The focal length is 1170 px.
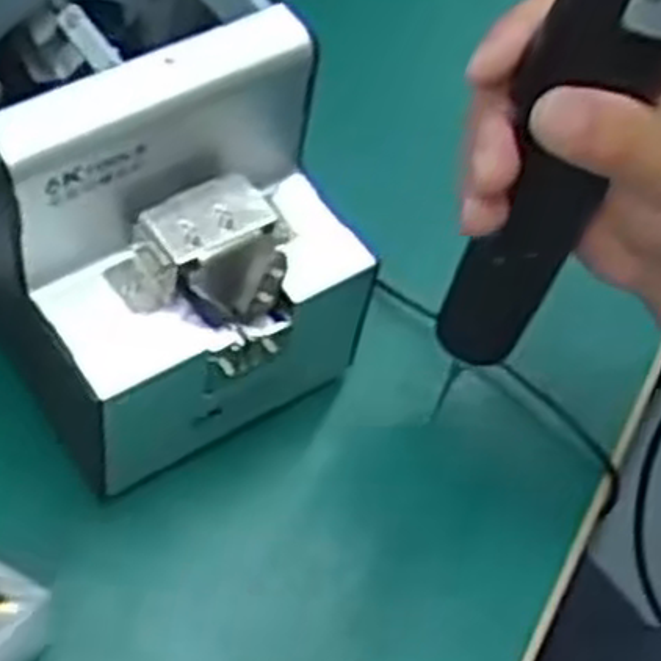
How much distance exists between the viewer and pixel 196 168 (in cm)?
43.6

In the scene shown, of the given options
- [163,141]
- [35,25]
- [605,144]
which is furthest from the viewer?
[35,25]

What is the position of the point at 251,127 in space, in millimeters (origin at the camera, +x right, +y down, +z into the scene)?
(-30, -75, 438)

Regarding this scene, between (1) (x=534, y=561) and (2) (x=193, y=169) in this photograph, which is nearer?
(2) (x=193, y=169)

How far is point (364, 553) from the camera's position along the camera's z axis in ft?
1.560

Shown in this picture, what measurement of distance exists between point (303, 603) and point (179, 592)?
0.161 feet

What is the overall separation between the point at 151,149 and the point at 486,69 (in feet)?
0.383

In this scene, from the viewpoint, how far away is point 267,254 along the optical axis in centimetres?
43.0

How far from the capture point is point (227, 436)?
48.5cm

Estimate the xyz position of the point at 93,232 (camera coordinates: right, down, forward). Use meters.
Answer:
(-0.085, -0.035, 0.419)

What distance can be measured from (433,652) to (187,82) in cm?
23.3

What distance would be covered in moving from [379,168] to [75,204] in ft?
1.297

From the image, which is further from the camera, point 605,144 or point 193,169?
point 193,169

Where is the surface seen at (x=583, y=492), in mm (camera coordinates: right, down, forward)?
(108, 70, 508)

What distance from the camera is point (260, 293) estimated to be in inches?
17.10

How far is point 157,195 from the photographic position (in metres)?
0.431

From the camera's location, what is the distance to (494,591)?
473mm

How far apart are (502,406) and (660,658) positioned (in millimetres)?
238

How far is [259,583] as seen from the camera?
0.457 m

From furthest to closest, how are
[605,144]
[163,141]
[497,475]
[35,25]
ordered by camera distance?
[497,475]
[35,25]
[163,141]
[605,144]

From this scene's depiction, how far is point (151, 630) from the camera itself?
0.435 metres

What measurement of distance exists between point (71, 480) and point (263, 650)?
0.103 meters
